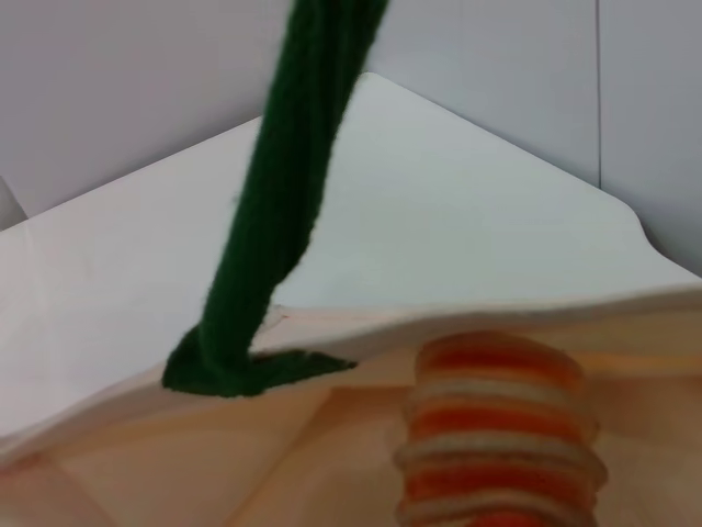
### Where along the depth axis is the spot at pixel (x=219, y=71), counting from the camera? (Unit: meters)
0.712 meters

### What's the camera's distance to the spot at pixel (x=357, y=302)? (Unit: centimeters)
44.8 centimeters

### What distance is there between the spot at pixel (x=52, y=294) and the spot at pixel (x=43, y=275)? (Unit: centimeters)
4.0 centimeters

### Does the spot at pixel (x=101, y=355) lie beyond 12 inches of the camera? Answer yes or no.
yes

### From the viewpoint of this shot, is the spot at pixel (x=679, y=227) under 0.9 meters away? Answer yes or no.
yes

